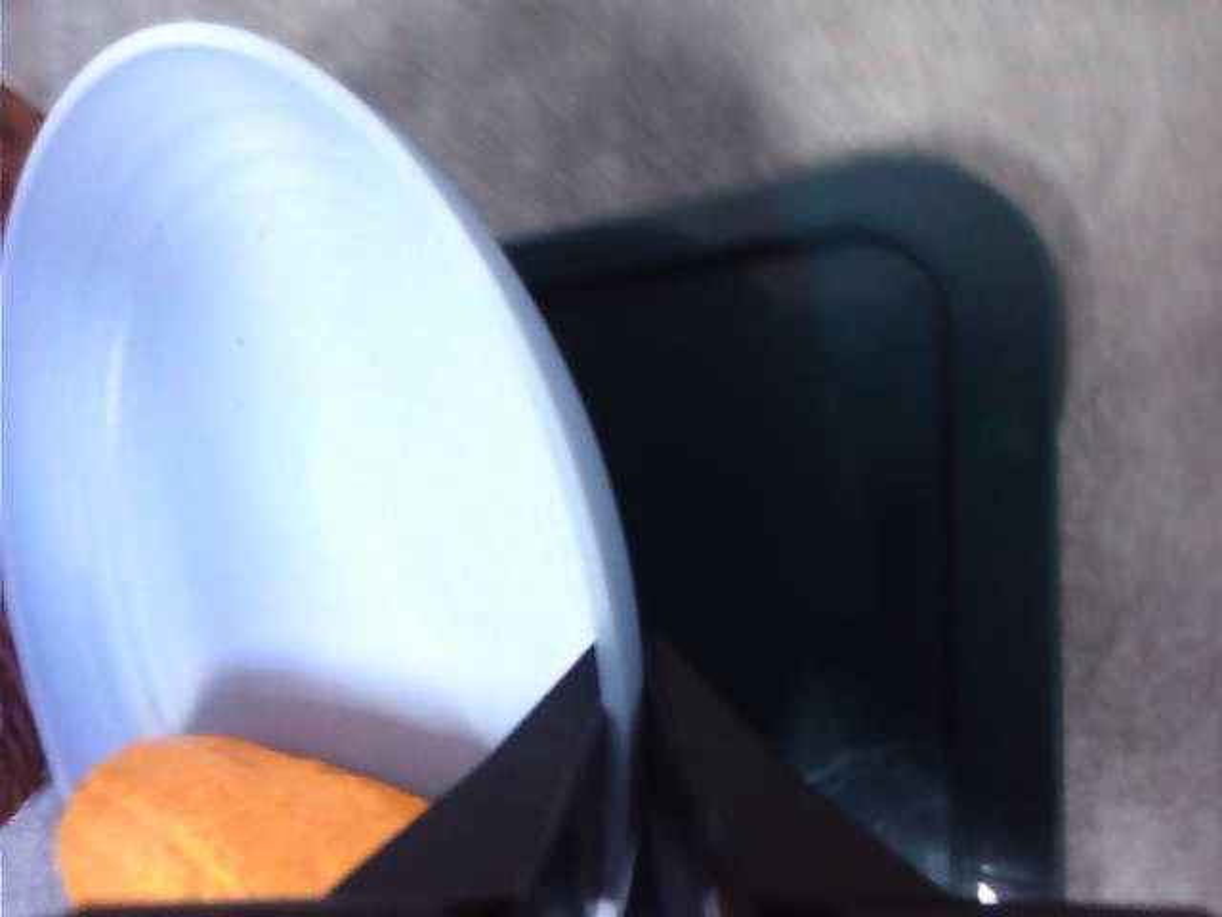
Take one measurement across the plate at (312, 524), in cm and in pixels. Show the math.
True span: about 12.9 cm
Edges: (320, 73), (320, 755)
Span in pixels = 755 - 73 = 682 px
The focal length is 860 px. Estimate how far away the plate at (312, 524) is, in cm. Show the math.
Distance from the camera = focal length * true span / span in pixels = 860 * 12.9 / 682 = 16.3 cm
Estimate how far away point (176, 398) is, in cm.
19.9
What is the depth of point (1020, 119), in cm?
11.5
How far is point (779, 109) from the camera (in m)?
0.14
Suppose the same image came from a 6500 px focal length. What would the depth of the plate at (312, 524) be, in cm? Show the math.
Distance from the camera = focal length * true span / span in pixels = 6500 * 12.9 / 682 = 122.9 cm
